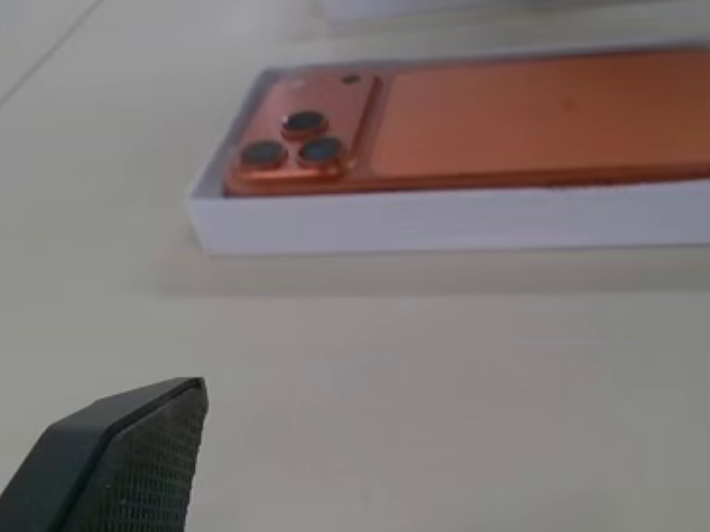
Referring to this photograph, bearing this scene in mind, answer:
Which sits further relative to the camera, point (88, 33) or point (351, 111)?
point (88, 33)

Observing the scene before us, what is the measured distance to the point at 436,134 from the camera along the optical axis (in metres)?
0.242

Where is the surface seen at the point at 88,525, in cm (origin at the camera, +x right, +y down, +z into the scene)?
(-2.3, 2.2, 6.5)

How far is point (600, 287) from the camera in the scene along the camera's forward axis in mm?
202

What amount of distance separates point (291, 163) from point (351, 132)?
0.075 feet

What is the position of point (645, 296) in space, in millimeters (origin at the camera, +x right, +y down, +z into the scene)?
(76, 8, 197)

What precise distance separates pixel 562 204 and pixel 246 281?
9.5cm

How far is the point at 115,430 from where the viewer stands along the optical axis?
77 millimetres

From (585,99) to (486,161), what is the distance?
0.151 feet

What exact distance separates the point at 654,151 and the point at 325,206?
9.4 centimetres

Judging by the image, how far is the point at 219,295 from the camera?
0.753 ft

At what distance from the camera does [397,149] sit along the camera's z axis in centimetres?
23.8

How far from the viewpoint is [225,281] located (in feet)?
0.769

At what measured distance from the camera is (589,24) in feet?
1.085

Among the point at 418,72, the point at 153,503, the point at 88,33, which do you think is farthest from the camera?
the point at 88,33

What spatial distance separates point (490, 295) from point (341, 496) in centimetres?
7.5

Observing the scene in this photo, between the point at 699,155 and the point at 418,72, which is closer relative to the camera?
the point at 699,155

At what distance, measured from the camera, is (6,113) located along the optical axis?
0.357 m

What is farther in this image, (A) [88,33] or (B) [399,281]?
(A) [88,33]

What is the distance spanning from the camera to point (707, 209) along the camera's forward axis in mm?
204

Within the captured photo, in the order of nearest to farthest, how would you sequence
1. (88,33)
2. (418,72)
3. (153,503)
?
1. (153,503)
2. (418,72)
3. (88,33)

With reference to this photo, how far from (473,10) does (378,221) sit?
0.181m

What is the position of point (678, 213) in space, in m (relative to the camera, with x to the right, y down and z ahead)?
(0.089, -0.014, 0.207)
